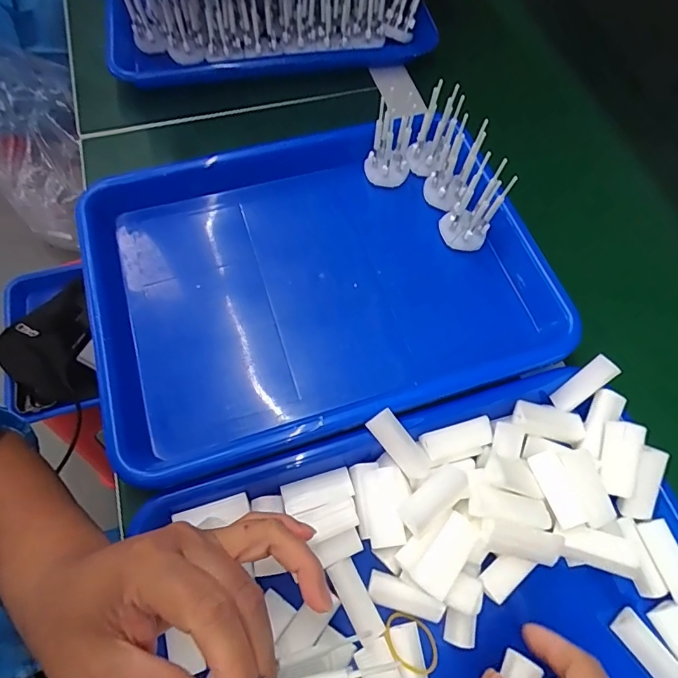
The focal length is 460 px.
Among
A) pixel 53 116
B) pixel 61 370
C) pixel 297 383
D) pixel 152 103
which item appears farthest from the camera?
pixel 53 116

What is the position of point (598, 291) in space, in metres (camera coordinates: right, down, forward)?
(0.238, -0.044, 0.420)

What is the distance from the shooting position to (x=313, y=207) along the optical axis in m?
0.406

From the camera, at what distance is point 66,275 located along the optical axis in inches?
28.04

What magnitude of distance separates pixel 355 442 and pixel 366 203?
0.703 ft

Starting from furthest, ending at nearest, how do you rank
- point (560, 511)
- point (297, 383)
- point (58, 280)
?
point (58, 280)
point (297, 383)
point (560, 511)

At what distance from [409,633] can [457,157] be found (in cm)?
33.8

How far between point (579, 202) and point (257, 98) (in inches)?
12.23

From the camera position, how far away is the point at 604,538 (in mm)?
274

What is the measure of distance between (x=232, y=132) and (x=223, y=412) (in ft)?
1.018

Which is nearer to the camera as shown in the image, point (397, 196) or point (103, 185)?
point (103, 185)

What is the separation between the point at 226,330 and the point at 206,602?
0.202 metres

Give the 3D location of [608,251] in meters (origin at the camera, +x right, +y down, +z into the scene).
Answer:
(0.235, -0.076, 0.400)

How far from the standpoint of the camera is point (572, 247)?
0.399 m

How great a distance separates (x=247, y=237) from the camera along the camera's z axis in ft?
1.252

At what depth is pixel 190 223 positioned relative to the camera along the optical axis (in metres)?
0.382

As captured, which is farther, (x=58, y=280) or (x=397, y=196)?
(x=58, y=280)

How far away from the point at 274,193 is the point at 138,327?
164mm

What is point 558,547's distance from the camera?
272 mm

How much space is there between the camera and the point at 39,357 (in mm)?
638

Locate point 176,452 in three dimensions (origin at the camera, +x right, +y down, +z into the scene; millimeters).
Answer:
(-107, 75, 301)

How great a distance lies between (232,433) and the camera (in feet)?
1.029

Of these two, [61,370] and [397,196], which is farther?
[61,370]
